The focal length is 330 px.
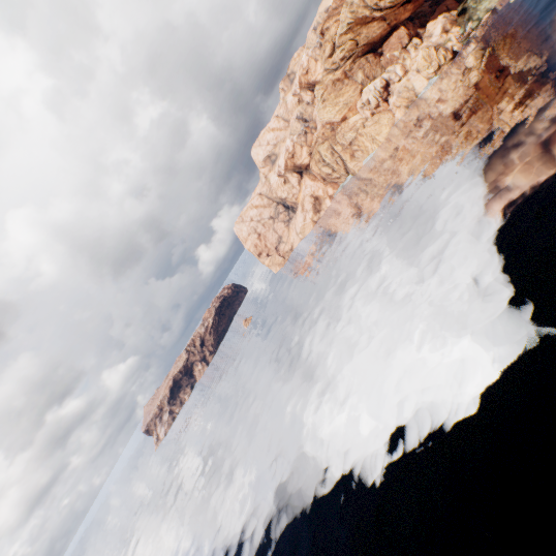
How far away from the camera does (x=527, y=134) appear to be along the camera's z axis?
45.6m

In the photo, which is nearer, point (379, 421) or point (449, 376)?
point (449, 376)

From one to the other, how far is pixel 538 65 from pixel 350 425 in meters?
61.3

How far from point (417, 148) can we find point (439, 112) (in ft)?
32.8

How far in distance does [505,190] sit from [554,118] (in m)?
10.5

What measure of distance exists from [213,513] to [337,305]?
49.1 m

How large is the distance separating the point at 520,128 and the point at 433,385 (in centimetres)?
3889

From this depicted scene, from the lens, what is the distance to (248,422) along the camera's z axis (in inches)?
3030

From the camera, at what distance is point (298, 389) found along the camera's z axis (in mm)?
63668

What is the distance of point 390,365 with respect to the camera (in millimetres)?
43555

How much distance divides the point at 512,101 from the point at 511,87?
517cm

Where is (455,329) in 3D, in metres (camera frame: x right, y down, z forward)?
(19.67, 5.69, 37.28)

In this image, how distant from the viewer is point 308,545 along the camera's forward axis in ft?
125

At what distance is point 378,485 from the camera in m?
34.3

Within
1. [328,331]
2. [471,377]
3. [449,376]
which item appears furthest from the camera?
[328,331]

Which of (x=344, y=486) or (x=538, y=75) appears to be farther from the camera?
(x=538, y=75)

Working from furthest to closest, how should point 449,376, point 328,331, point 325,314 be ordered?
point 325,314
point 328,331
point 449,376

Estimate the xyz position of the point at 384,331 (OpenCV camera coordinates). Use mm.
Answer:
(15716, 7829, 49012)

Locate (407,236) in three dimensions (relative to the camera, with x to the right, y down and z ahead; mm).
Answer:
(22924, -7388, 59309)

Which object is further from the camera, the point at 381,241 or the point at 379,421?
the point at 381,241

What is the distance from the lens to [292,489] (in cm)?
4696

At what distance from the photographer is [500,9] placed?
82.2m

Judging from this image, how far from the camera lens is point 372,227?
76.4m
